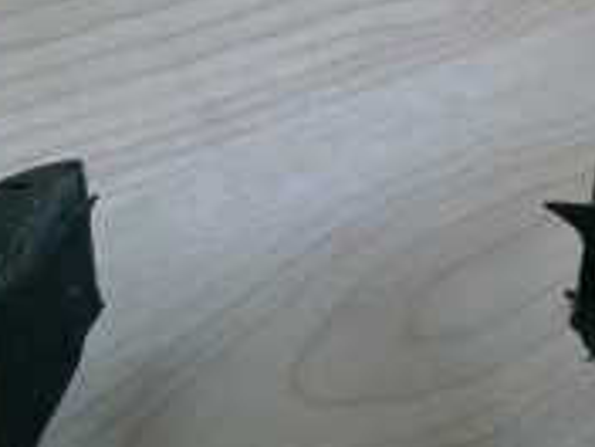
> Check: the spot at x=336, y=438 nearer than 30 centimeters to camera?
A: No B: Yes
B: Yes
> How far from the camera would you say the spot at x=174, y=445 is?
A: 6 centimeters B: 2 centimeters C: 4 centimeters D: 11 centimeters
D: 11 centimeters
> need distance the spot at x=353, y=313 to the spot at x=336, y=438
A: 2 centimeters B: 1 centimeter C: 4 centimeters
A: 2 centimeters
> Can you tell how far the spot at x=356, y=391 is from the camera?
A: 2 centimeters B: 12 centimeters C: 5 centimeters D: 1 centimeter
B: 12 centimeters
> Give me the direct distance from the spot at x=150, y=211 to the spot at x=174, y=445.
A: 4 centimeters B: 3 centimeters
A: 4 centimeters
